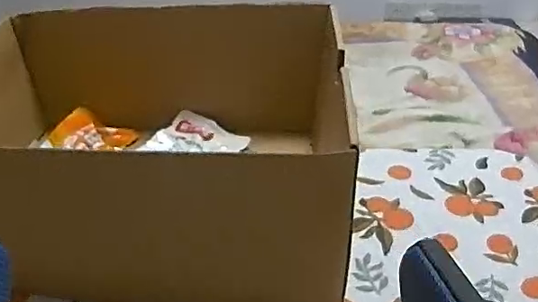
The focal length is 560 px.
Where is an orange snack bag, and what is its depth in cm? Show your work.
Location: (81, 130)
Edge pixels: (55, 127), (138, 132)
Size in pixels = sqrt((138 - 55)^2 + (132 - 127)^2) = 83 px
Real size ≈ 7.9 cm
Depth = focal length * real size / size in pixels = 560 * 7.9 / 83 = 53.3 cm
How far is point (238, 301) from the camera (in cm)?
31.5
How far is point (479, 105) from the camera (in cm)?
107.2
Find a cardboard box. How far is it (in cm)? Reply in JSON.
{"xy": [201, 232], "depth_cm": 29.0}
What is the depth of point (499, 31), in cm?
139.5
